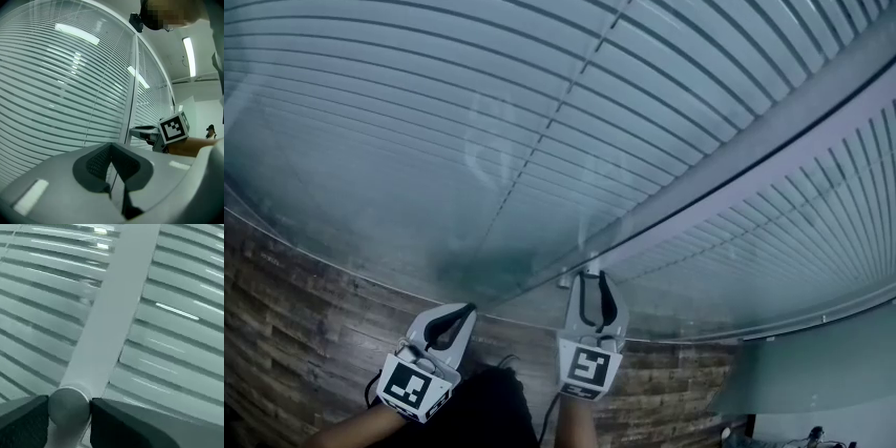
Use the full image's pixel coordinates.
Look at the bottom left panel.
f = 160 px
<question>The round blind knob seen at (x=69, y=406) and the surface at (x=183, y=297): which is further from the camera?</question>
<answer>surface at (x=183, y=297)</answer>
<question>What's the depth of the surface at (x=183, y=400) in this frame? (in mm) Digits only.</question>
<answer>136</answer>
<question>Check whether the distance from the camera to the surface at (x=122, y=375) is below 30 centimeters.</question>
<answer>yes</answer>
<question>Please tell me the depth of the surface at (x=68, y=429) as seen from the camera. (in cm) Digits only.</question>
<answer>10.4</answer>
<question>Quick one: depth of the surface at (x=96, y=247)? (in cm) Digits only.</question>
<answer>16.1</answer>
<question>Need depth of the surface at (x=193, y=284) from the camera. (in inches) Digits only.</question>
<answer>5.9</answer>
